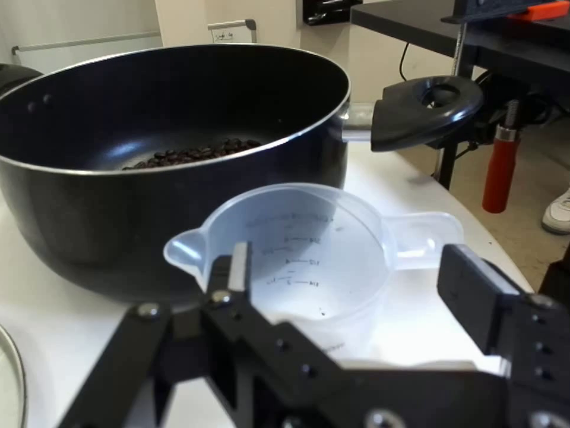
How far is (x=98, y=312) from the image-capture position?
265 millimetres

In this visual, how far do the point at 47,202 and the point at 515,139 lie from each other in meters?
0.39

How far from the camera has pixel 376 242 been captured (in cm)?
19.4

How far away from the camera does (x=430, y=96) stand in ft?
0.85

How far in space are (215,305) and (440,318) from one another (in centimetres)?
18.1

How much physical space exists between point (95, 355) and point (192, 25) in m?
1.58

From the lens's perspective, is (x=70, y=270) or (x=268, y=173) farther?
(x=70, y=270)

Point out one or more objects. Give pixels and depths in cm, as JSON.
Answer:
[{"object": "pale translucent plastic cup", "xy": [300, 262], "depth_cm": 21.7}]

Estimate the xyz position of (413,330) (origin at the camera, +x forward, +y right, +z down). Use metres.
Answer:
(0.248, 0.072, 0.065)

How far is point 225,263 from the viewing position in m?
0.15

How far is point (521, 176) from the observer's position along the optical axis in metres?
1.91

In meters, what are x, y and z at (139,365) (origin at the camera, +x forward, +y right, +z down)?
(0.090, -0.031, 0.032)

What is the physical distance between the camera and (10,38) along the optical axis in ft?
5.13

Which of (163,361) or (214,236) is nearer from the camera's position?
(163,361)

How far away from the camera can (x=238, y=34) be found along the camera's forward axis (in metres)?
1.68

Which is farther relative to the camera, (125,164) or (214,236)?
(125,164)

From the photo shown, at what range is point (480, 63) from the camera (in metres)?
0.34

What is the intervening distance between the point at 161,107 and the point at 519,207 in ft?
5.53
